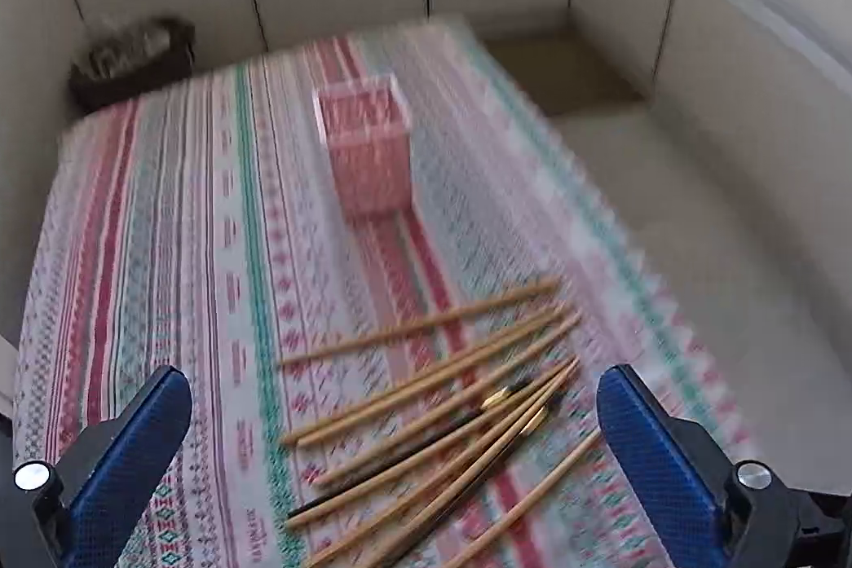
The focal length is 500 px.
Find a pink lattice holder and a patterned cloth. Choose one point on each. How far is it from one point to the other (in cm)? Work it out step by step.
Pink lattice holder: pixel (381, 113), depth ≈ 43.6 cm
Patterned cloth: pixel (195, 242), depth ≈ 47.0 cm
Gap in the image plane ≈ 21.8 cm
Depth gap = 47.0 - 43.6 = 3.4 cm
Total distance = √(gap in the image plane² + depth gap²) = √(21.8² + 3.4²) = 22.1 cm
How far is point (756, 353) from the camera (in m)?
0.653
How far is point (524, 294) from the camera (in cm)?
40.6
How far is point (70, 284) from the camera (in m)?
0.440
